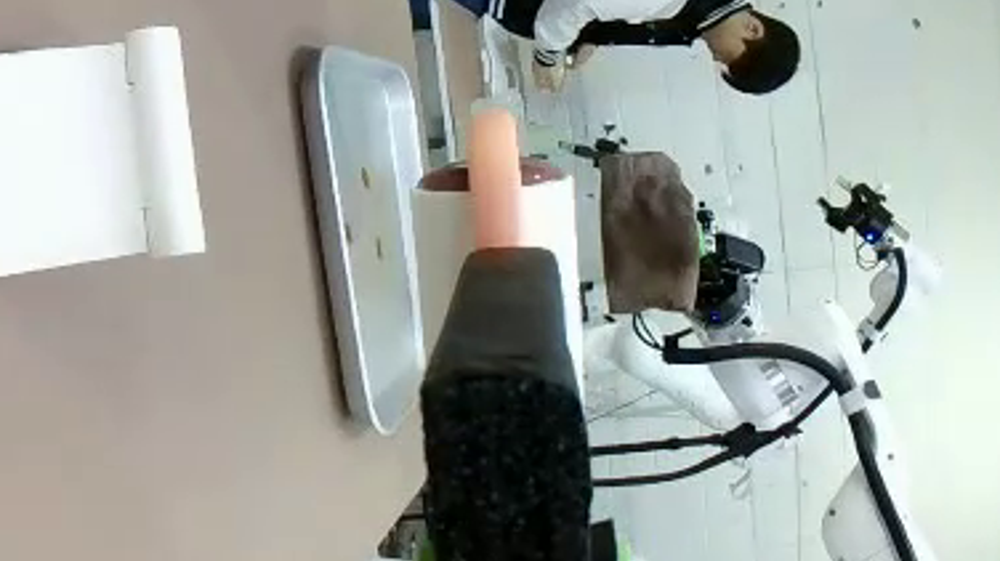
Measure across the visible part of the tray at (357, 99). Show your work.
True span ≈ 36.5 cm
Edge pixels: (352, 51), (396, 426)
Span in pixels = √((396 - 352)² + (426 - 51)²) = 378 px
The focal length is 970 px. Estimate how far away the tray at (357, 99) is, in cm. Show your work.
Distance from the camera = focal length · true span / span in pixels = 970 · 36.5 / 378 = 93.7 cm
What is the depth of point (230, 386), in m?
0.650
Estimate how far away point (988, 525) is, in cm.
333.9
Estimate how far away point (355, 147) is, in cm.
94.5
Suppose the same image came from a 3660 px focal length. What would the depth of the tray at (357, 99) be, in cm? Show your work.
Distance from the camera = focal length · true span / span in pixels = 3660 · 36.5 / 378 = 353.4 cm
